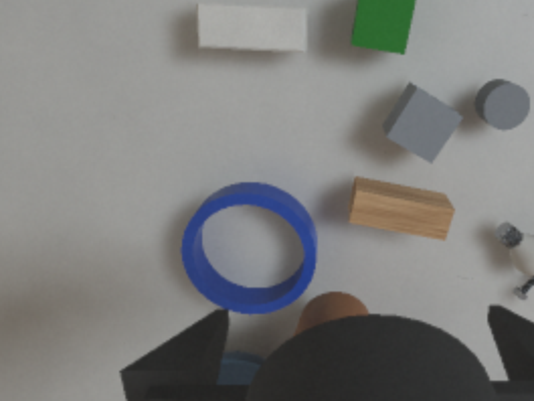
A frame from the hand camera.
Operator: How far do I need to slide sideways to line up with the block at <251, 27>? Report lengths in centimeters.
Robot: left: 5 centimeters
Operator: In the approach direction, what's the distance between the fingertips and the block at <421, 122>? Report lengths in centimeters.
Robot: 15 centimeters
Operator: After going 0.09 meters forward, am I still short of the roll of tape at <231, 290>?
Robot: yes
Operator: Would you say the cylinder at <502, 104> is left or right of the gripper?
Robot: right
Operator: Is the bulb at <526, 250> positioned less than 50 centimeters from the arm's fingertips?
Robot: yes
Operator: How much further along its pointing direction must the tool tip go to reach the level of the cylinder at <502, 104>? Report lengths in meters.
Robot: 0.16 meters
